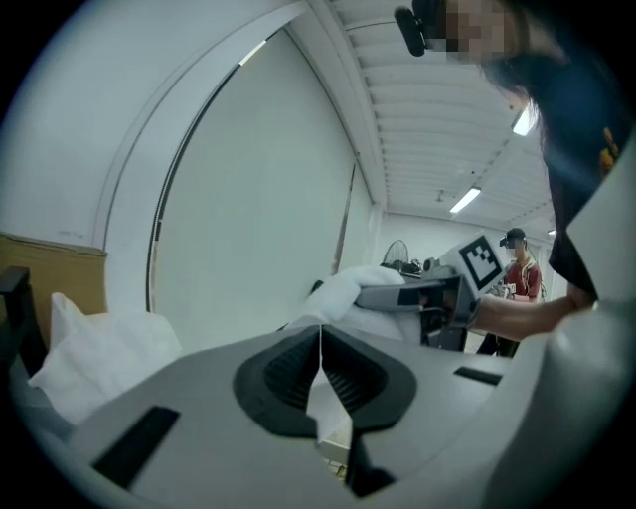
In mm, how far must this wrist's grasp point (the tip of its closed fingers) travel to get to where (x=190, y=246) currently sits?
534

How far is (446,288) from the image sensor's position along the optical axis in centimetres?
13.6

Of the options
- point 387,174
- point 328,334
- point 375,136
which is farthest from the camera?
point 387,174

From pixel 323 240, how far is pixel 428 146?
213.0 centimetres

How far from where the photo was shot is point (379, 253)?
152.70 inches

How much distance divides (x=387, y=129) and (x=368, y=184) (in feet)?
3.770

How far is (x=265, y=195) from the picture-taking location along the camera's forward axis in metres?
0.706

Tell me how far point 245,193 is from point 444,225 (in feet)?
15.686

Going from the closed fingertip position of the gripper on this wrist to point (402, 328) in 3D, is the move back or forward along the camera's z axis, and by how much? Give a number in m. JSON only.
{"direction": "forward", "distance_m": 0.048}

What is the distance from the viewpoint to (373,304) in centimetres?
16.1

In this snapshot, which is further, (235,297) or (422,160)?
(422,160)

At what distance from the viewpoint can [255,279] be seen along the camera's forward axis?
2.405 ft

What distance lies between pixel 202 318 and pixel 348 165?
6.526 ft

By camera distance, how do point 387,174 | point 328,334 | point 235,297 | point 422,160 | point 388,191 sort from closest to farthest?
point 328,334
point 235,297
point 422,160
point 387,174
point 388,191

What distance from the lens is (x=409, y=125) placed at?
140.3 centimetres

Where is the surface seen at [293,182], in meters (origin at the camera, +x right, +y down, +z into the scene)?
(-0.155, -0.444, 0.885)

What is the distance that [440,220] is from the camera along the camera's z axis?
347.2 centimetres

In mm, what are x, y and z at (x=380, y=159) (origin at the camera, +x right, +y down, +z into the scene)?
(1007, -1528, 2116)

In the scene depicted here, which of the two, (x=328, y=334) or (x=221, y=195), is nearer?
(x=328, y=334)

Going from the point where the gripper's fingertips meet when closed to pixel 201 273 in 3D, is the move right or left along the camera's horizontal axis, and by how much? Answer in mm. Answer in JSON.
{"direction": "left", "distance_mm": 428}

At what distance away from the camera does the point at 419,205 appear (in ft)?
11.568

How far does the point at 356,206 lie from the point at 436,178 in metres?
1.804

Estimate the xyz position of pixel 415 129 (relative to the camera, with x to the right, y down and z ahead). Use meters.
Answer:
(1.283, -1.626, 1.428)

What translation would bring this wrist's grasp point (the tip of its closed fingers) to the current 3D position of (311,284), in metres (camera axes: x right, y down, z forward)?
(-0.073, 0.249, 1.291)

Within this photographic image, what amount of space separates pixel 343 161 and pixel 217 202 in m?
1.519

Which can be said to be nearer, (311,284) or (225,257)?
(225,257)

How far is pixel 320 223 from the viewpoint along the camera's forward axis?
1.303 m
